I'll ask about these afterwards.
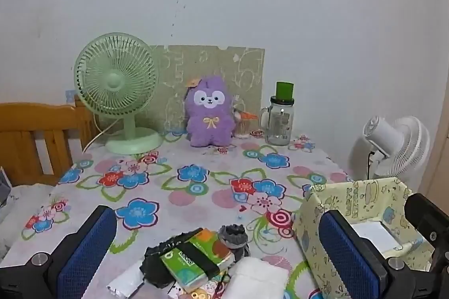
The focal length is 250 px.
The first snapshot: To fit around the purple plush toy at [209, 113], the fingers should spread 5.5 inches.
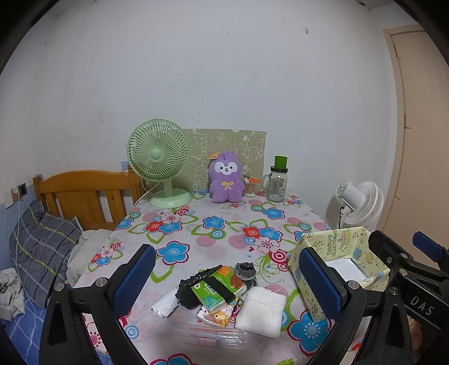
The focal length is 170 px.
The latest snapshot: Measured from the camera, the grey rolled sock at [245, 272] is 11.2 inches away.
